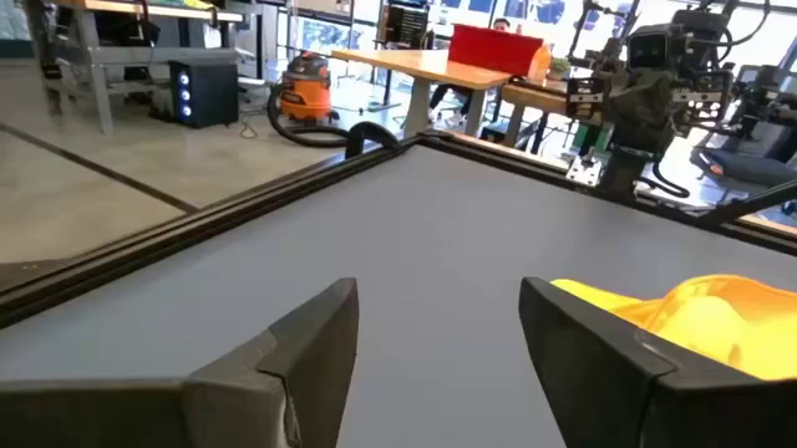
the 3d offset from hand to the small bright yellow terry towel at (726, 316) in hand frame Right 27.7 centimetres, then down 14.0 centimetres, then forward 21.0 centimetres
